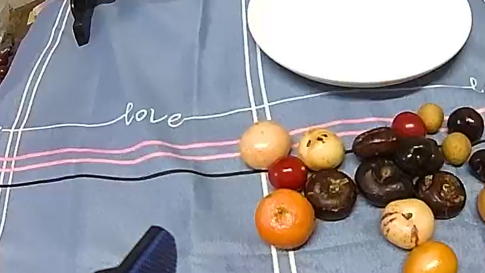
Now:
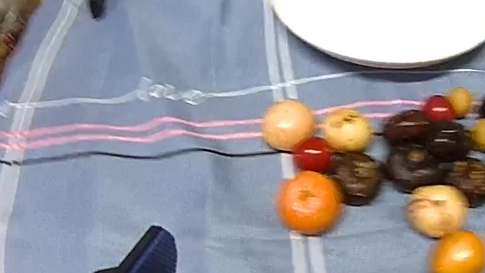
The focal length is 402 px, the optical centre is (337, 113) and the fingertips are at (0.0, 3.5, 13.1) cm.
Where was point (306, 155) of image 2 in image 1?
[282, 174]
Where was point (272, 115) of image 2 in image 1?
[249, 136]
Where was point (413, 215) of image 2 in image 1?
[386, 229]
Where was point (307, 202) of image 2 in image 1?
[283, 218]
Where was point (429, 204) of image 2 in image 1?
[400, 217]
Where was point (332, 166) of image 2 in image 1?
[308, 183]
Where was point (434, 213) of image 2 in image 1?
[405, 226]
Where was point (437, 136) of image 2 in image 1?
[408, 151]
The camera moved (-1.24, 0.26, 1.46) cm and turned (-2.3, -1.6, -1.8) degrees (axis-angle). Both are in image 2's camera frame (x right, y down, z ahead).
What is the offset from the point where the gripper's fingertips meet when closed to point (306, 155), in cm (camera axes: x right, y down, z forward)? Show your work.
Match in image 1: (282, 174)
Lens distortion: small
Without the rotation = (282, 174) rotated by (2.3, 1.6, 1.8) degrees = (292, 156)
Disparity in x = 292 − 306 = -14 px
Pixels from centre = 292 − 337 = -45 px
Depth = (focal length × move right − pixels from centre × move ahead) / disparity = (402 × (-1.24) − (-45) × 1.46) / (-14) = (-498.48 − (-65.7)) / (-14) = -432.78 / (-14) = 30.9 cm
Right of the camera = (x − centre x) × depth / focal length = (306 − 337) × 30.9 / 402 = -2.4 cm
Down from the camera = (y − centre y) × depth / focal length = (155 − 113) × 30.9 / 402 = 3.2 cm
Offset = (right, down, depth) − fingertips = (-2.4, 3.2, 30.9) − (0.0, 3.5, 13.1) = (-2.4, -0.3, 17.8) cm
Between the fingers? no
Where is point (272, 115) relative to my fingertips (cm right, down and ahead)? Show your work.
Match in image 1: (249, 136)
Lens distortion: small
Without the rotation = (249, 136) rotated by (2.3, 1.6, 1.8) degrees = (260, 117)
Disparity in x = 260 − 272 = -12 px
Pixels from centre = 260 − 337 = -77 px
Depth = (focal length × move right − pixels from centre × move ahead) / disparity = (402 × (-1.24) − (-77) × 1.46) / (-12) = (-498.48 − (-112.42)) / (-12) = -386.06 / (-12) = 32.2 cm
Right of the camera = (x − centre x) × depth / focal length = (272 − 337) × 32.2 / 402 = -5.2 cm
Down from the camera = (y − centre y) × depth / focal length = (115 − 113) × 32.2 / 402 = 0.2 cm
Offset = (right, down, depth) − fingertips = (-5.2, 0.2, 32.2) − (0.0, 3.5, 13.1) = (-5.2, -3.3, 19.1) cm
Between the fingers? no
